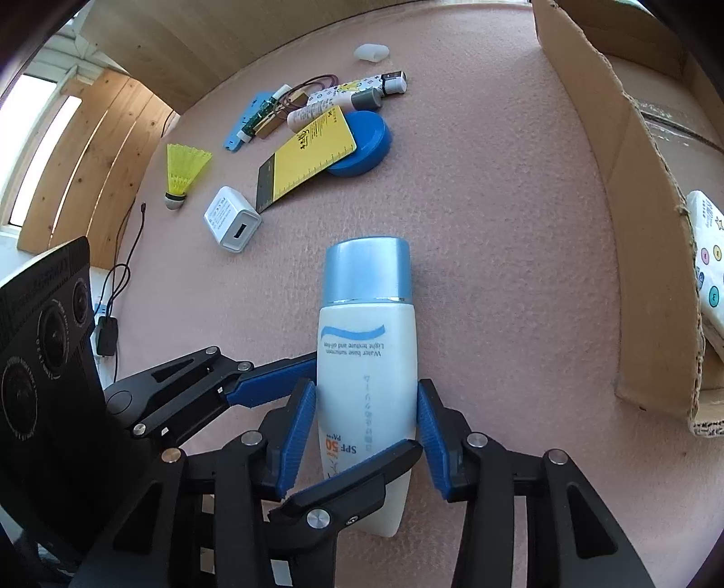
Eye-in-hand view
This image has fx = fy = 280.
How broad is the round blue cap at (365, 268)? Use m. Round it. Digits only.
0.04
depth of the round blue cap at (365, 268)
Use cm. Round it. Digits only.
11
